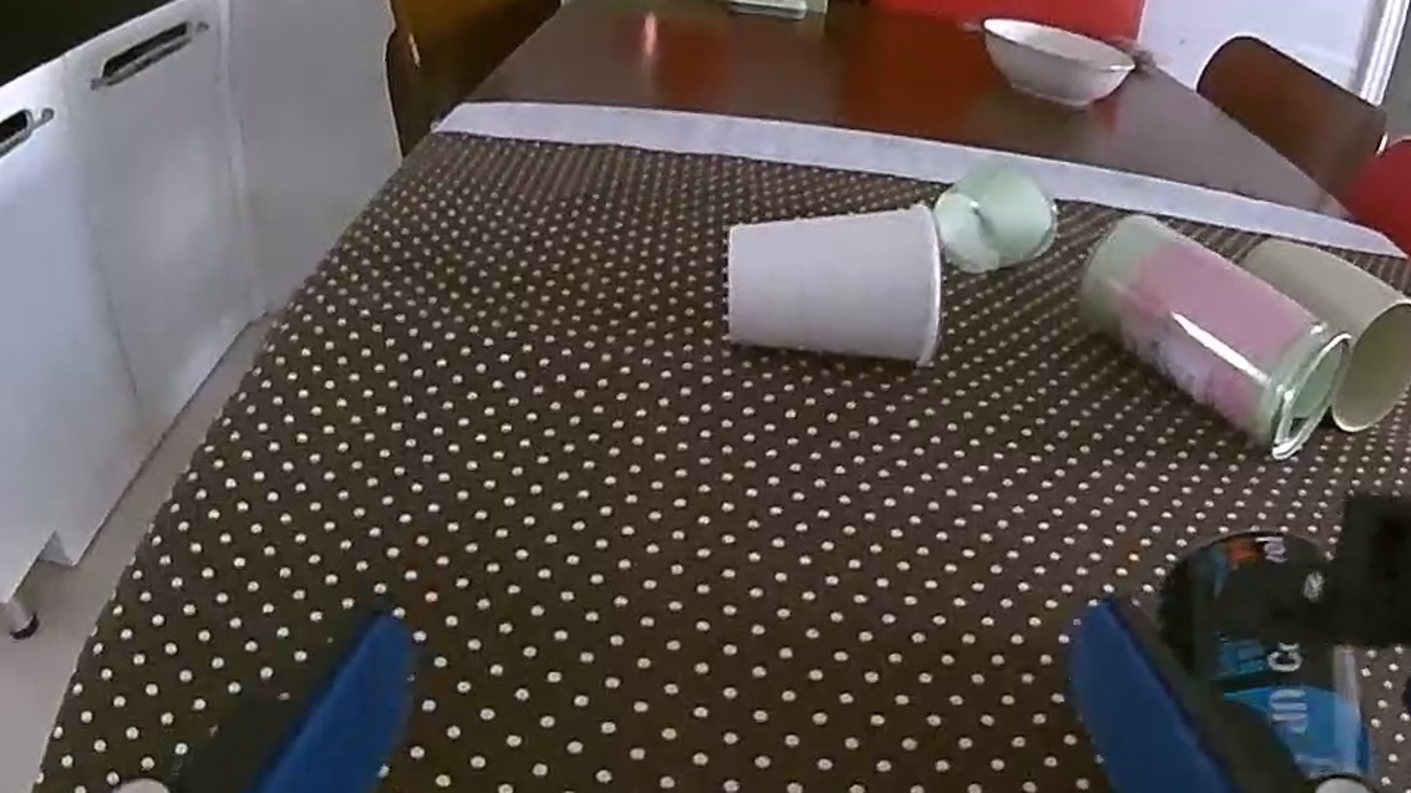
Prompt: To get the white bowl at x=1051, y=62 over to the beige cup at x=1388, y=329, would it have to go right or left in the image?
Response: right

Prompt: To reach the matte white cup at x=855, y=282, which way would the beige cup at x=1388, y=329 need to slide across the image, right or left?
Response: left

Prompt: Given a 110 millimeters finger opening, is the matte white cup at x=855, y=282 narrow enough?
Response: yes

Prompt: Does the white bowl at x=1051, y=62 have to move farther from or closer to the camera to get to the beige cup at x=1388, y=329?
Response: closer

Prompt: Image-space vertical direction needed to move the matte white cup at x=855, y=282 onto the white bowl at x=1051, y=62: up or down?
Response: up

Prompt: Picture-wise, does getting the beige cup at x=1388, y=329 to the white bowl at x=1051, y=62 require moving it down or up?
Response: up

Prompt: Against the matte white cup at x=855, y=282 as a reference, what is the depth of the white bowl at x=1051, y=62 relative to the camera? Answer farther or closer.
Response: farther

